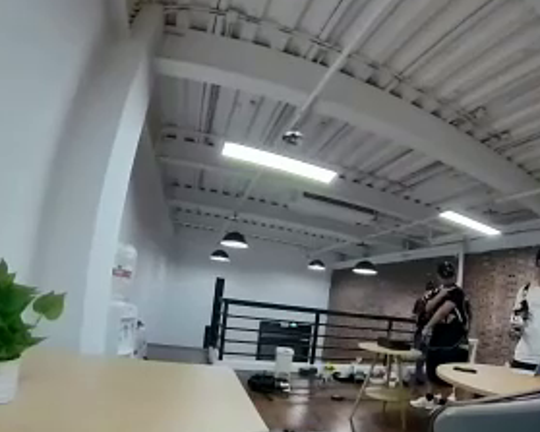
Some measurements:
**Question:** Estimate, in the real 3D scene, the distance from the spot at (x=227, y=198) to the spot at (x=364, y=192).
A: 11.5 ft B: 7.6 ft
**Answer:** B

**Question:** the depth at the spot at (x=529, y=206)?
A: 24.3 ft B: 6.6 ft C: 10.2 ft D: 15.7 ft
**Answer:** C

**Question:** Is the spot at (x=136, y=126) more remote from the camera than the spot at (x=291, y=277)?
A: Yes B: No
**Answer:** B

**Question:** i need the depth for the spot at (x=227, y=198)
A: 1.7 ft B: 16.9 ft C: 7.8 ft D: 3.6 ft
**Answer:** B

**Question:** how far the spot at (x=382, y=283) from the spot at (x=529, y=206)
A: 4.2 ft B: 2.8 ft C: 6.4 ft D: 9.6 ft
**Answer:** D

